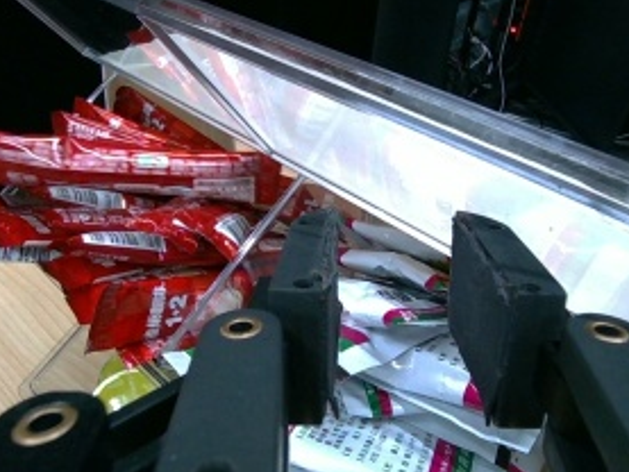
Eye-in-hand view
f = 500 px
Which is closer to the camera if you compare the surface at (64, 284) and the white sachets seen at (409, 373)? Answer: That's the white sachets seen at (409, 373).
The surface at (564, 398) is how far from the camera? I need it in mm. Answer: The camera is 68 millimeters from the surface at (564, 398).
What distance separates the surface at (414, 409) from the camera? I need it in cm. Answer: Roughly 16.6 centimeters.
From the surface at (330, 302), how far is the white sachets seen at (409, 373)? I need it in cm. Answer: ~9.8 centimeters
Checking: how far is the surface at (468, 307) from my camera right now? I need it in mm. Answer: That's 90 millimeters.
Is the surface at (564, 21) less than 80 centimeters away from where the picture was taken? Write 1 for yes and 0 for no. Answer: 0
